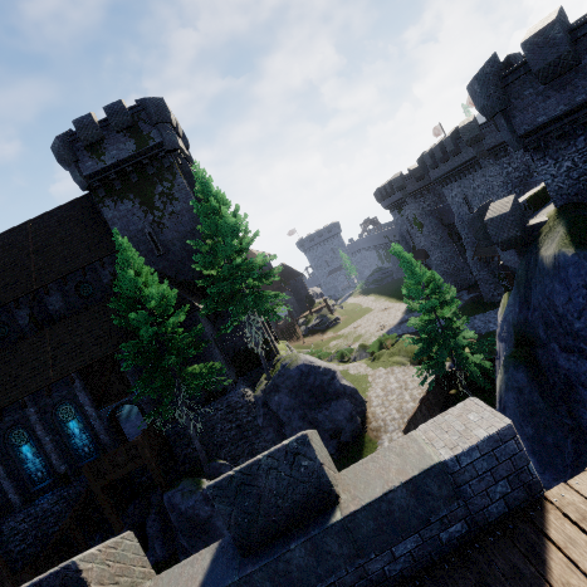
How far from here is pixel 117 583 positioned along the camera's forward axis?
554 cm

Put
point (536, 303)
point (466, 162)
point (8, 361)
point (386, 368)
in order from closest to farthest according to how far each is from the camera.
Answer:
point (536, 303) < point (8, 361) < point (386, 368) < point (466, 162)

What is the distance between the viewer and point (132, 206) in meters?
28.2

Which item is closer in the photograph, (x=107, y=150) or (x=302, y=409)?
(x=302, y=409)

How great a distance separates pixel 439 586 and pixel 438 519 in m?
0.63

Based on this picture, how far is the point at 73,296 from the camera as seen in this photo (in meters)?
28.4

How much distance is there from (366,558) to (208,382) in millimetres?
17767

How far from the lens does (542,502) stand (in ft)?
16.0

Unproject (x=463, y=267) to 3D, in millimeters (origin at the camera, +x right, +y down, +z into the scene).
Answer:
(22602, -3636, 51990)

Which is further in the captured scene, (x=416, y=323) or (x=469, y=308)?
(x=469, y=308)

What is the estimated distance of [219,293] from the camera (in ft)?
75.3

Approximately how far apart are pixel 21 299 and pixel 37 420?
321 inches

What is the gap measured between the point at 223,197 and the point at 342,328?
4240 centimetres

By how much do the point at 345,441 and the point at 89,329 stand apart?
17417 mm

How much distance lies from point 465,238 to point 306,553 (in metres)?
41.7

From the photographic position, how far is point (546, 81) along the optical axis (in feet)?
46.4

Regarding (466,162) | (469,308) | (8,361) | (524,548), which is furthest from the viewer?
(469,308)

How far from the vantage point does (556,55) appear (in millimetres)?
13398

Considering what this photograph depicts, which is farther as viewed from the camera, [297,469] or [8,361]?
[8,361]

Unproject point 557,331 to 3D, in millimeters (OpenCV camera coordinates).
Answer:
(10371, 1439, 15344)

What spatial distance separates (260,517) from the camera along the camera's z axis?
16.8 feet

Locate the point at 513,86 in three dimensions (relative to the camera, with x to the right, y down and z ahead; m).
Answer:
(9.02, -8.51, 15.32)

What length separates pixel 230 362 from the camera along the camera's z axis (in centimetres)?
2878
